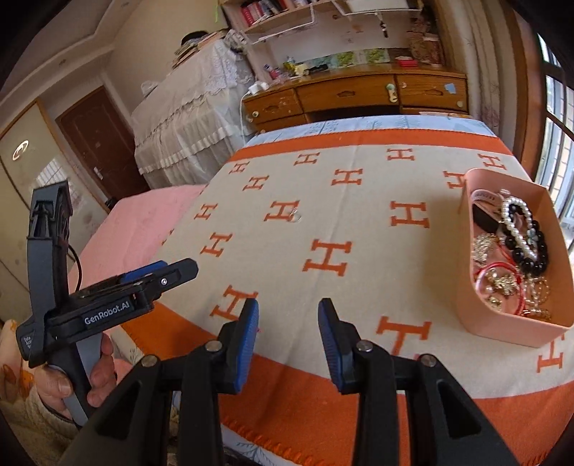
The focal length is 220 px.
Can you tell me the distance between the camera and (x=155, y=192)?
1095 millimetres

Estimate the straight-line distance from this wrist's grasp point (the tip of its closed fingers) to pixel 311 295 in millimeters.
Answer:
83

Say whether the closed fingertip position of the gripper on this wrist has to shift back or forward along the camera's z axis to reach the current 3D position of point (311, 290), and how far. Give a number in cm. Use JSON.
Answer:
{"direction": "forward", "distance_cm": 8.3}

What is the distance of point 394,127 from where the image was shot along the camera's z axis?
1.260 feet

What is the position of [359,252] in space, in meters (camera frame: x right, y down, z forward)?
(0.075, 0.006, 0.220)

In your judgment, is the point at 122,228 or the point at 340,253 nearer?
the point at 340,253

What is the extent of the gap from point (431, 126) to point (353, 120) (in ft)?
0.651

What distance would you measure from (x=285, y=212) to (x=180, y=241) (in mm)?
206

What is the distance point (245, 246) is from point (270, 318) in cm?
11.6

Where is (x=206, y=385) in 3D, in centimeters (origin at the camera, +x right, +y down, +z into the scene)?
(-2.5, 4.2, 5.4)

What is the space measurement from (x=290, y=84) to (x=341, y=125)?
69.4 centimetres

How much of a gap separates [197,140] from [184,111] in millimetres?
269

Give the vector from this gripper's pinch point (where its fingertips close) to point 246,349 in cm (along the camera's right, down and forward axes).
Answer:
(-1.8, 0.5, -4.9)

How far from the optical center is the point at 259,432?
0.133 meters

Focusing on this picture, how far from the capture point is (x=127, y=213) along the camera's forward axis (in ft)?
3.643

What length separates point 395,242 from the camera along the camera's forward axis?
21.1cm

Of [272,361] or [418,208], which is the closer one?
[272,361]

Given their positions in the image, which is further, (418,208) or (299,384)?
(418,208)

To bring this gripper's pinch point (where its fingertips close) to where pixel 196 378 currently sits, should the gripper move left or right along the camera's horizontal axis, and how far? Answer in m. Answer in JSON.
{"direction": "left", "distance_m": 0.030}

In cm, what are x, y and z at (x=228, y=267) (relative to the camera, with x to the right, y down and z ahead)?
(-7.7, 2.7, 27.6)

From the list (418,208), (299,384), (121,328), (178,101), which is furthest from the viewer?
(178,101)

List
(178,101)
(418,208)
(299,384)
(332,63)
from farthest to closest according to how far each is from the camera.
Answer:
1. (178,101)
2. (332,63)
3. (418,208)
4. (299,384)

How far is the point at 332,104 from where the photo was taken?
2.949 feet

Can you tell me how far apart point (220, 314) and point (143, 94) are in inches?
89.48

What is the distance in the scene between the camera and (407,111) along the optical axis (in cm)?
74.9

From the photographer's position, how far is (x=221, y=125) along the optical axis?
113.6 centimetres

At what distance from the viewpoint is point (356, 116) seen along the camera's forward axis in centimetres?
91.1
